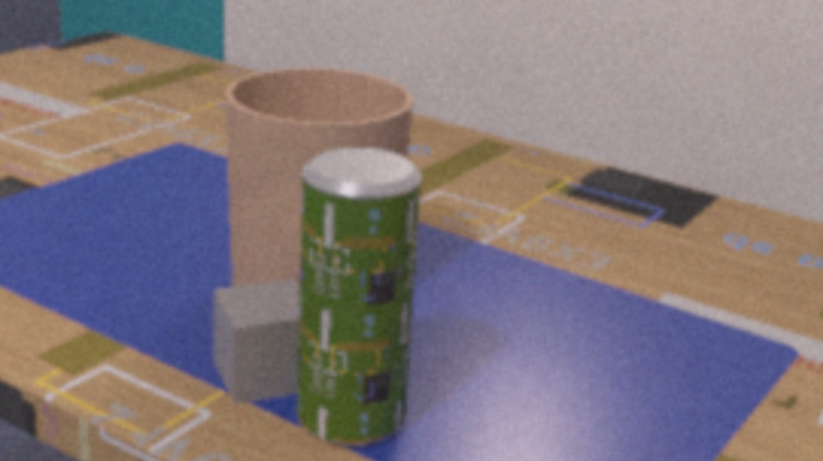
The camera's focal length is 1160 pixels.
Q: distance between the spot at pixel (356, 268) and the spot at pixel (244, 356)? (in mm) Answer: 96 mm
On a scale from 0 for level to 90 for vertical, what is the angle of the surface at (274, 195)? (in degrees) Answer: 88 deg
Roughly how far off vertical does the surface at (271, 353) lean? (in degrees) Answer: 0 deg
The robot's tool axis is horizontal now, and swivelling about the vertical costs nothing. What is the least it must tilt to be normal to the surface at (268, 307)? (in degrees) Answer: 89 deg
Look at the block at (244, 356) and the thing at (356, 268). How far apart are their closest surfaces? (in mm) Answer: 6 mm
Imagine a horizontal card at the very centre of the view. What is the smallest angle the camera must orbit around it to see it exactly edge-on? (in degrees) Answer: 24 deg
